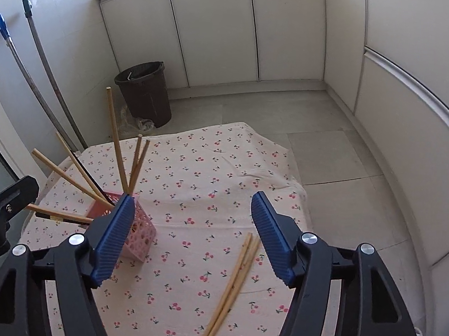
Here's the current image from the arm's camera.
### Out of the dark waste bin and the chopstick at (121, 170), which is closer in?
chopstick

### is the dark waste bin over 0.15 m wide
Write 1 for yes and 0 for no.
1

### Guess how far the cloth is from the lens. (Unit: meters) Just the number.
0.43

